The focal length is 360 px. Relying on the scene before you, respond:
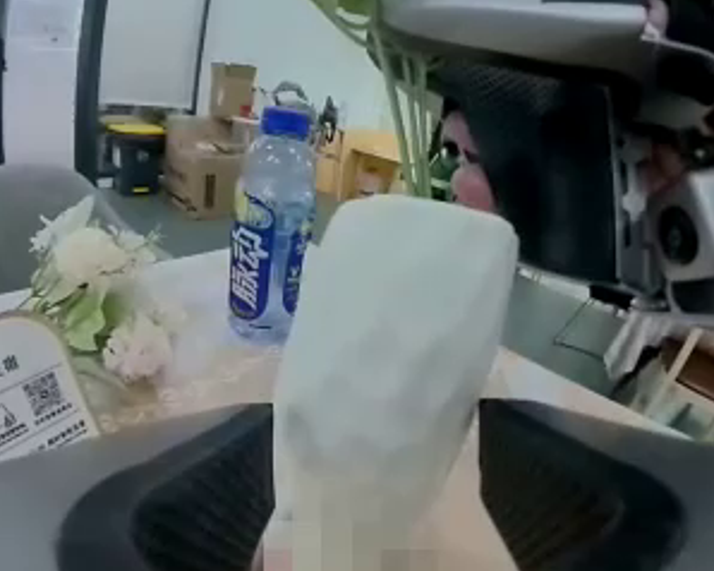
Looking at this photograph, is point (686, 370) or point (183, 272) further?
point (686, 370)

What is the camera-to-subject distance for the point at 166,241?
2.198 m

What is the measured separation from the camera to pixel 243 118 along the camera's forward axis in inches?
106.50

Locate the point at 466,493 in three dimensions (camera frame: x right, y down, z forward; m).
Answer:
(0.074, 0.149, 0.238)

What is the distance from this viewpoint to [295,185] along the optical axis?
0.278m

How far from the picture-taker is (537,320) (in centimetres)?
217.7

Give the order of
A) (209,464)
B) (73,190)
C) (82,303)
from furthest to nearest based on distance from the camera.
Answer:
1. (73,190)
2. (82,303)
3. (209,464)

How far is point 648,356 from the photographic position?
125.8 centimetres

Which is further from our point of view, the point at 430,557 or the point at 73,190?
the point at 73,190

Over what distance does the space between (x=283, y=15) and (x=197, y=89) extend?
1.114 m

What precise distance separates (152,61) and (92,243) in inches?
134.08

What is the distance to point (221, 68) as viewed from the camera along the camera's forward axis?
8.039 feet

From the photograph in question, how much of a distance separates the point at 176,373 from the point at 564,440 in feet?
0.948

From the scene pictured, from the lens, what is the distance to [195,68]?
2850mm

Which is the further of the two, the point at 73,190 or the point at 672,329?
the point at 672,329

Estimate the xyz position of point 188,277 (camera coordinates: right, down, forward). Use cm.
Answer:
(-20.3, -0.6, 41.8)

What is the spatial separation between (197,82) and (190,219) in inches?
58.06

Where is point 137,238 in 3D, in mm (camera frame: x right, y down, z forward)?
(-207, -39, 313)

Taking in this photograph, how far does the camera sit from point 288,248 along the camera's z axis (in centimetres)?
29.8

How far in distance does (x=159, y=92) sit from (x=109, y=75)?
477mm

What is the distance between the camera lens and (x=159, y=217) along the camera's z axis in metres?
2.483

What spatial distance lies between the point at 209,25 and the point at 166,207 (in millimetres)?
1716

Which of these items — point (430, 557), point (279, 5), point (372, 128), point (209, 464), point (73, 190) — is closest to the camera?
point (209, 464)
